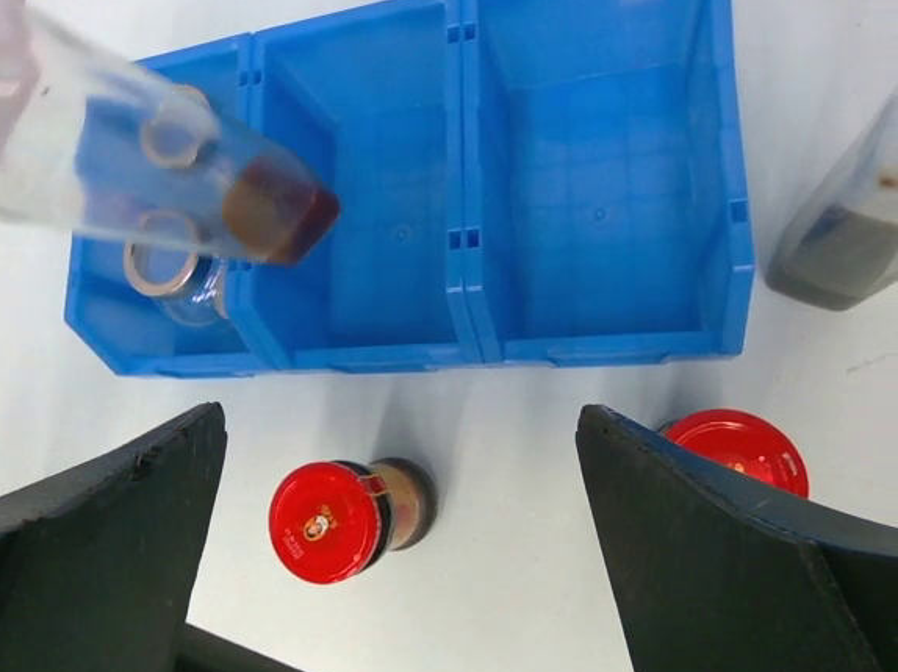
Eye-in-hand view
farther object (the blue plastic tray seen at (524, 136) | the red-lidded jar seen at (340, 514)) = the blue plastic tray
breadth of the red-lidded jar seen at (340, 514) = 6.0 centimetres
